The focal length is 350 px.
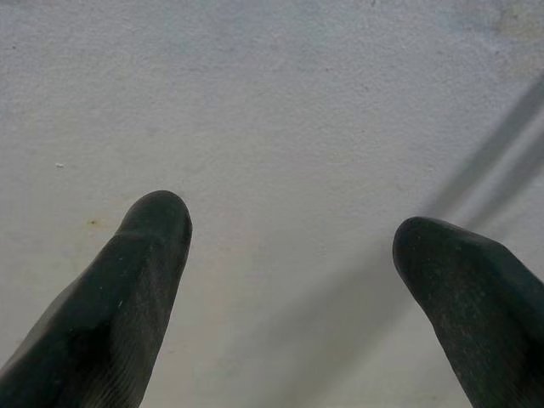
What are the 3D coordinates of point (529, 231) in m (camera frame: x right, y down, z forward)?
(0.234, 0.027, 0.320)

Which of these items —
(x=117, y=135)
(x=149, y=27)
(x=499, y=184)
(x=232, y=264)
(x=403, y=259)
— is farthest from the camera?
(x=232, y=264)

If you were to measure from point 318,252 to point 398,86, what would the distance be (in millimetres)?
164

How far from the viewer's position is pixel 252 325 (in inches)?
15.97

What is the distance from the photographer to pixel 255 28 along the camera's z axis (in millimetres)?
201

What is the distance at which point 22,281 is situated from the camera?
332mm

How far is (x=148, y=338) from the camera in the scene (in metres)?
0.071

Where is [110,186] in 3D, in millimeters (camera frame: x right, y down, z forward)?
(-127, -12, 266)

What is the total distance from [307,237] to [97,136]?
186 mm

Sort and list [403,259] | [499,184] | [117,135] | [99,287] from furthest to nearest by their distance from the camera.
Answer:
[499,184] → [117,135] → [403,259] → [99,287]

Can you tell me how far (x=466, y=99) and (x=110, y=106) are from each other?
23.8cm

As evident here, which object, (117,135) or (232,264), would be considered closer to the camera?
(117,135)

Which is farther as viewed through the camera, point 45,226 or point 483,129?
point 45,226

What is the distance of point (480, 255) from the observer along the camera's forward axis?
0.073 metres

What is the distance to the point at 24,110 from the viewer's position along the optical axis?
22.3 cm

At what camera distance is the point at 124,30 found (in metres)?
0.197

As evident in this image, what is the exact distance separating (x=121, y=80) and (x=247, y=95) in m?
0.078

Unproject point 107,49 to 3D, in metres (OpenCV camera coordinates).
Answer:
(-0.099, -0.090, 0.203)

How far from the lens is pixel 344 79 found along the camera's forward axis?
222mm

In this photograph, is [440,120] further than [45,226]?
No

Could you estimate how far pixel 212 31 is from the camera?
200 mm

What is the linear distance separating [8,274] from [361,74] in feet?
1.169

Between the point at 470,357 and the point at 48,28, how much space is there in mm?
246
